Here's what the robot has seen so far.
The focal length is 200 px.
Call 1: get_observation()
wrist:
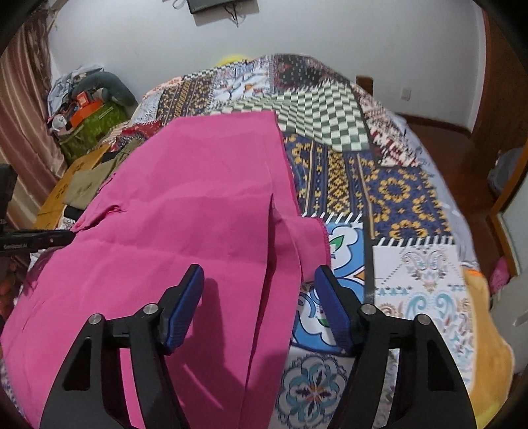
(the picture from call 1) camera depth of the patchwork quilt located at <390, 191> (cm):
20.6
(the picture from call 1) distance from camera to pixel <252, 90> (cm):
42.4
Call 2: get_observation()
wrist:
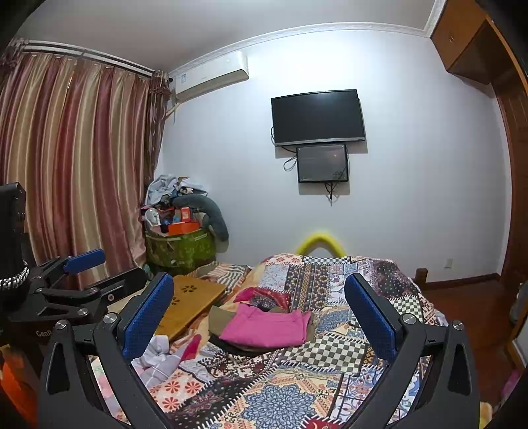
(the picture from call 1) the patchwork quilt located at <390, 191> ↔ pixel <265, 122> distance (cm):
18.9
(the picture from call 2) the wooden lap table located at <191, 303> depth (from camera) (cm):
80.1
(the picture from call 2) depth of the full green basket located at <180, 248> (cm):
161.2
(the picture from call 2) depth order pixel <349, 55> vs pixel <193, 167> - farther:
pixel <193, 167>
